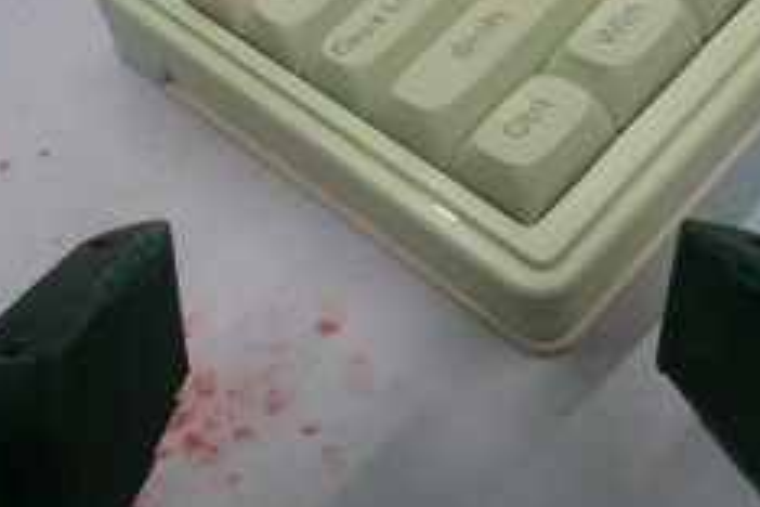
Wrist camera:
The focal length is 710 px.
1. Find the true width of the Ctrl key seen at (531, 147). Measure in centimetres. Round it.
2 centimetres.
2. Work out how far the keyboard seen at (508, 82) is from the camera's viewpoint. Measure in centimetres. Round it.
12 centimetres.
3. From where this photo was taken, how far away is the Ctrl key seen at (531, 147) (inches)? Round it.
4 inches.
